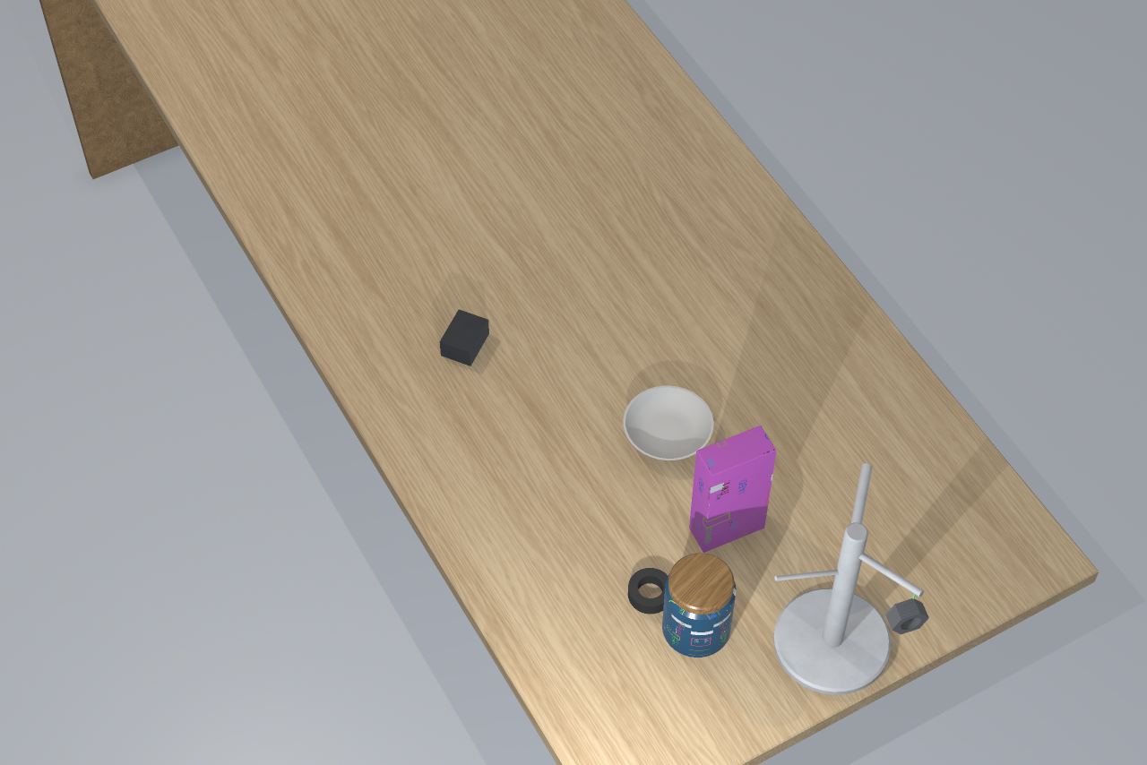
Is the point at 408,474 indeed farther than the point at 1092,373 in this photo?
No

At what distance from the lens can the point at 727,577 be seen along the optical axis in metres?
2.386

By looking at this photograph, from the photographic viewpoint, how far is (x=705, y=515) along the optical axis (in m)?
2.478

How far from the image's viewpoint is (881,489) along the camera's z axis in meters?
2.601

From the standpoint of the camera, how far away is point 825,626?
95.61 inches

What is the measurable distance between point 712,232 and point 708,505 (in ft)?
1.763

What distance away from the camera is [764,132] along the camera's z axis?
404.2cm

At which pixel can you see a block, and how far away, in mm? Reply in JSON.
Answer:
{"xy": [464, 338], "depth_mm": 2700}

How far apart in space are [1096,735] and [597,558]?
1160 millimetres

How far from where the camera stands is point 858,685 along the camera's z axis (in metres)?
2.424

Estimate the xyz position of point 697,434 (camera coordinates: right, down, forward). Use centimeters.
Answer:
(16.3, 6.9, 264.0)

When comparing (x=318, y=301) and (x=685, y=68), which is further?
(x=685, y=68)

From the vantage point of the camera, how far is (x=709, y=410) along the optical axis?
8.666 ft

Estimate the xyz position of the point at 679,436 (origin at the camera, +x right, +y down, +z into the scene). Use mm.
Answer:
(139, 71, 2642)

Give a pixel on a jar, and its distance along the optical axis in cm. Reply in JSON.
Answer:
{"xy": [698, 605], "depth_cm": 236.5}

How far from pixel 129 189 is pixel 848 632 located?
2032 mm

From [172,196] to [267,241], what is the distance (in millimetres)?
1169

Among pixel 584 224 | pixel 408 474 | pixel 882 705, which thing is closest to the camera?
pixel 408 474

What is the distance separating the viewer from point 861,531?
7.401 feet
